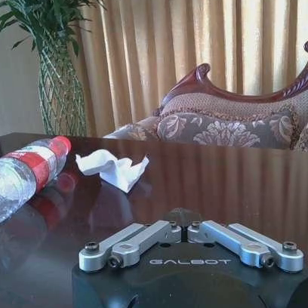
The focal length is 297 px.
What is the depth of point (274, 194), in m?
0.330
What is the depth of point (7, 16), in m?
1.835
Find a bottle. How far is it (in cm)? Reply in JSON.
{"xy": [7, 180], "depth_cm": 30.9}
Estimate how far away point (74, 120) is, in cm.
221.0
